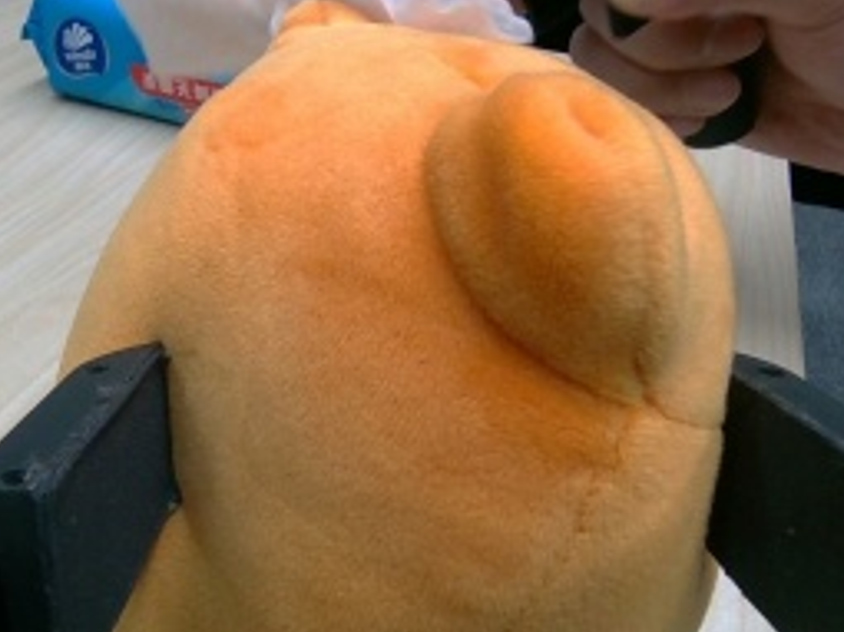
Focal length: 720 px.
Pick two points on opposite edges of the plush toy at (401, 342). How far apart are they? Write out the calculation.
Real size ≈ 8.3 cm
Edges: (67, 342), (729, 342)
Apparent size = 729 - 67 = 662 px
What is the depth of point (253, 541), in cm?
8.2
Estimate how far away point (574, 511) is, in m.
0.072
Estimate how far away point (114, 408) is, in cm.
7.4
